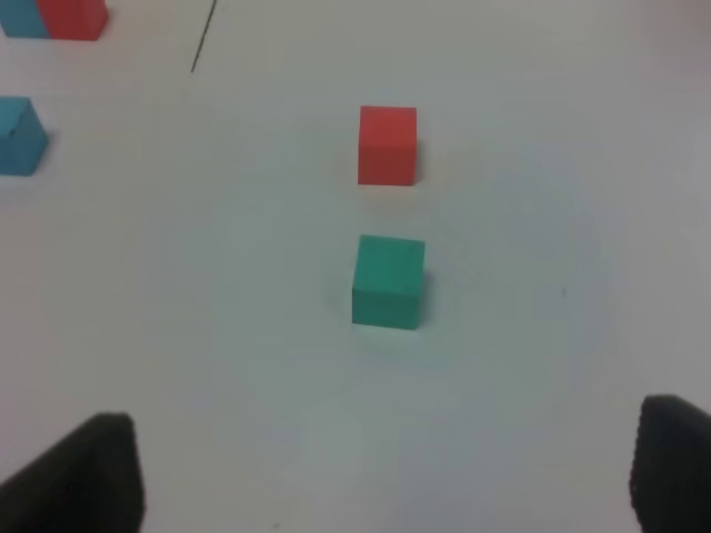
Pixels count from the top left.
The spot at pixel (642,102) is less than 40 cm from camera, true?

no

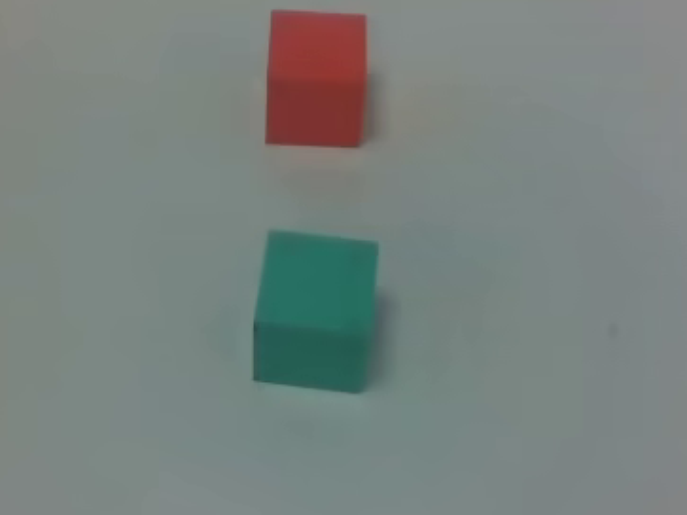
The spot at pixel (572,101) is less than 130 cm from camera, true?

yes

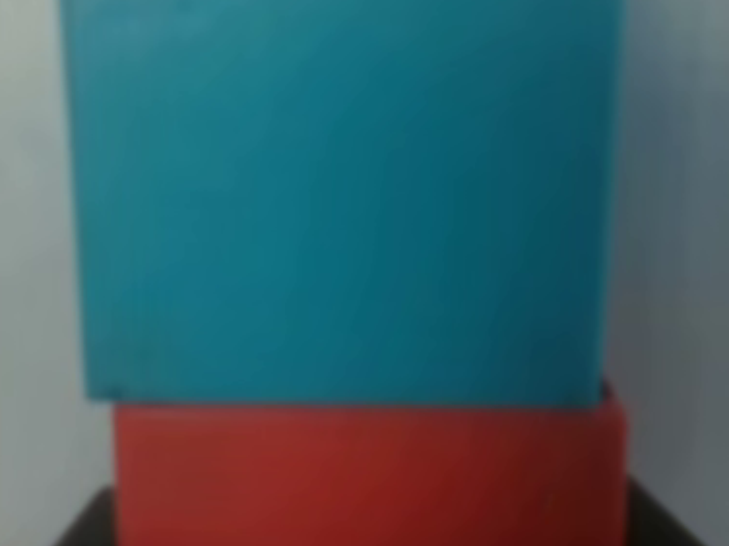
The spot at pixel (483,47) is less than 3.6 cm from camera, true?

no

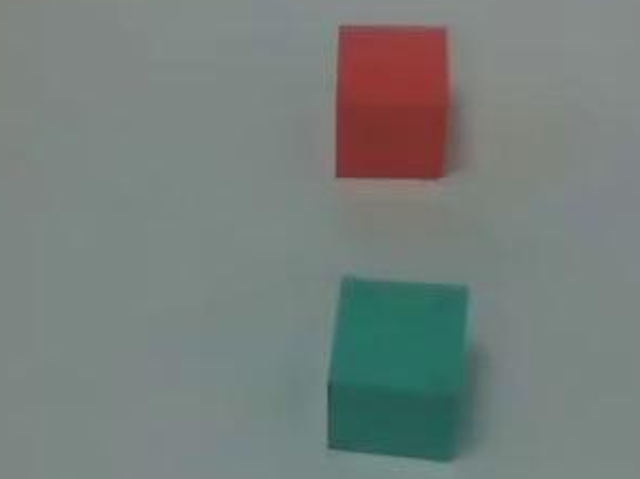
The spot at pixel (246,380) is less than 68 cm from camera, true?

yes

